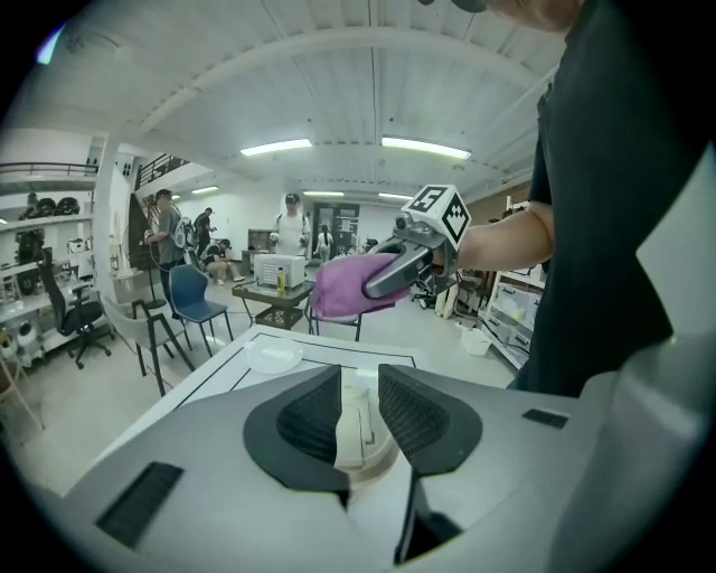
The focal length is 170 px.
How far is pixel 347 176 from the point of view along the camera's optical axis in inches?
175.00

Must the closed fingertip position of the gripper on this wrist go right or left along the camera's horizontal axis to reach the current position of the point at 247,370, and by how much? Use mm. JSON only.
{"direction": "left", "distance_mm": 291}

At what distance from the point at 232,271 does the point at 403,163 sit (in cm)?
485.7

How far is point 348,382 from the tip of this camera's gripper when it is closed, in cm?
34.4

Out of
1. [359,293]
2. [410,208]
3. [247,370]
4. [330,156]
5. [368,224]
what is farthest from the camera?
[368,224]

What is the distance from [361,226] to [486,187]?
373.3 centimetres

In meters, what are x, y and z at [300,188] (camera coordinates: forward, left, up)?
(4.993, 1.942, 3.143)

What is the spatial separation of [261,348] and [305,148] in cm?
397.2

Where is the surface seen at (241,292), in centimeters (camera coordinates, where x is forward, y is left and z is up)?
(131.8, 104.3, -7.9)

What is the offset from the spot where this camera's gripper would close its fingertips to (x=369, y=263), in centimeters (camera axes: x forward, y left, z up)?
(10.9, -0.6, 8.0)

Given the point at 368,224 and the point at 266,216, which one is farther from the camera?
the point at 368,224

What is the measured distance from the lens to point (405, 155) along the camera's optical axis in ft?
9.513

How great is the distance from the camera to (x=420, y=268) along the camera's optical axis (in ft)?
0.741

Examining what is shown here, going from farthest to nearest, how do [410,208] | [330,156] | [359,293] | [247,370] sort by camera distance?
[330,156], [247,370], [410,208], [359,293]

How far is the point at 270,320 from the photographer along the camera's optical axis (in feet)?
4.987

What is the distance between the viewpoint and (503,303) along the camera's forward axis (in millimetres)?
1659

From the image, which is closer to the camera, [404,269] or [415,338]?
[404,269]

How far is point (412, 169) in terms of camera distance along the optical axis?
3504 mm

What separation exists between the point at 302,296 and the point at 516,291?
2.198m

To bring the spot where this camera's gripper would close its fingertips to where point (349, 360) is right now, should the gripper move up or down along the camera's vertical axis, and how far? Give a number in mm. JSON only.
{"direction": "down", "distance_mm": 174}

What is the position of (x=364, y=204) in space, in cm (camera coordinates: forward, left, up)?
(530.3, -16.0, 263.8)

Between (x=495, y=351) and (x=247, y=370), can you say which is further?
(x=495, y=351)

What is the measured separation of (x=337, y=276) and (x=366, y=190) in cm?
556.5

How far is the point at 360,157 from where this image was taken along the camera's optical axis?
3227 mm

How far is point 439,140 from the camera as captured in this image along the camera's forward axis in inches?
86.00

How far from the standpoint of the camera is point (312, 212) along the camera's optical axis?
5289 mm

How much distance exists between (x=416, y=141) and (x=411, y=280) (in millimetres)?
2650
